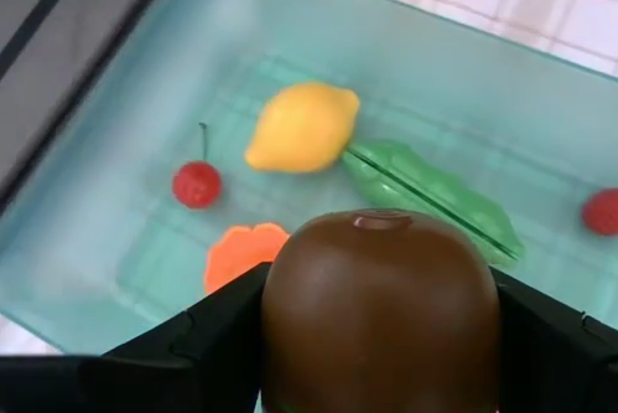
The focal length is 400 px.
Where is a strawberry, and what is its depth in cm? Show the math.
Position in the image: (612, 210)
Edges: (611, 189), (614, 234)
Size in pixels = √((614 - 611)² + (234 - 189)²) = 45 px
Real size ≈ 2.2 cm
Depth = focal length · real size / size in pixels = 400 · 2.2 / 45 = 19.6 cm
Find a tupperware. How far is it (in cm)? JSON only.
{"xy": [84, 254], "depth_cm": 22.2}
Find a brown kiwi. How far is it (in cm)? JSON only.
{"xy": [379, 315], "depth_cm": 6.8}
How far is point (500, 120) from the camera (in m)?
0.219
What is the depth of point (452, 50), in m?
0.234
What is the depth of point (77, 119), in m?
0.240
